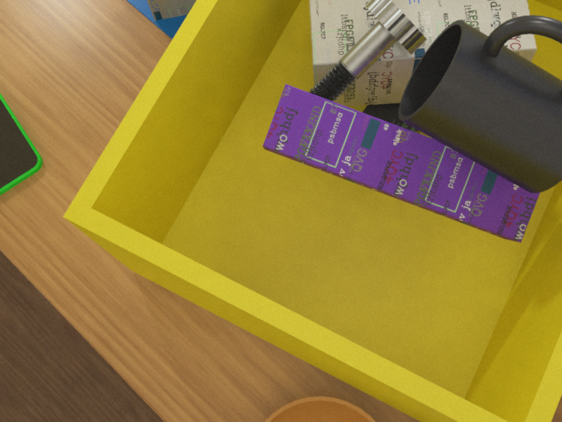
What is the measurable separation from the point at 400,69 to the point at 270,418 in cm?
27.8

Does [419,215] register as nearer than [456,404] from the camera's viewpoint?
No

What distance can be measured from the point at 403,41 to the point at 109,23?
308 mm

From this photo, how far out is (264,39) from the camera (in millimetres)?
580

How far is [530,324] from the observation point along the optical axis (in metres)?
0.448

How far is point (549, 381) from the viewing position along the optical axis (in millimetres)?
372

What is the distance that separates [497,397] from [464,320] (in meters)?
0.109

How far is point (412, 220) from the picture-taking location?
1.873 feet

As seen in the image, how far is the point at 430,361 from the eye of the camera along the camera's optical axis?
539 millimetres

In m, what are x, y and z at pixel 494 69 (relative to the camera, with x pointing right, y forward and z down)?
(0.121, 0.384, -0.080)

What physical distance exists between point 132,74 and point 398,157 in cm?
28.6

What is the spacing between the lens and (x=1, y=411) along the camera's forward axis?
1.402 m

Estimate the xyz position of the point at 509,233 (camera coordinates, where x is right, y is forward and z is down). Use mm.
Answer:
(155, 457, 15)

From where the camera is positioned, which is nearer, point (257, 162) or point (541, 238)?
point (541, 238)

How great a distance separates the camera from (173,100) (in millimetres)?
451

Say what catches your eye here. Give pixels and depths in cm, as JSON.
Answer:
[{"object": "box", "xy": [397, 164], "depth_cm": 45.7}, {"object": "bolt", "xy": [370, 48], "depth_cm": 47.6}]

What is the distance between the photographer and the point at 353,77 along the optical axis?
491 mm

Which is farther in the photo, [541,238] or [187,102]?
[541,238]
